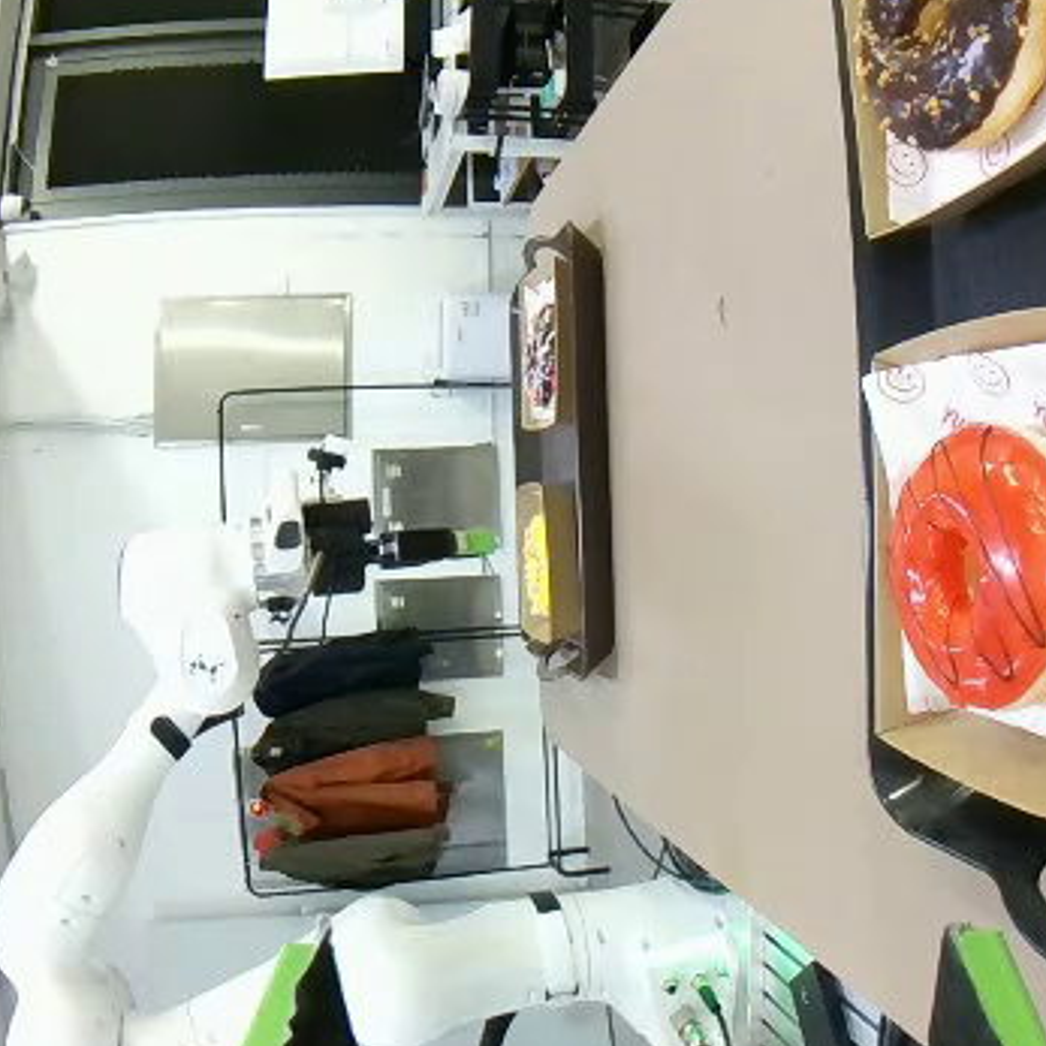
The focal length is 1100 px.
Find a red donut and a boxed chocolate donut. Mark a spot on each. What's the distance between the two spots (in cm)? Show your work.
Red donut: at (996, 556), depth ≈ 31.8 cm
Boxed chocolate donut: at (984, 49), depth ≈ 29.8 cm
Offset across the image ≈ 16.2 cm
Depth offset = 31.8 - 29.8 = 2.0 cm
Total distance = √(offset across the image² + depth offset²) = √(16.2² + 2.0²) = 16.3 cm
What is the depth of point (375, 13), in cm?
274.3
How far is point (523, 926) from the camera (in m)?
1.041
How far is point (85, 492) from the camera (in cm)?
353.6
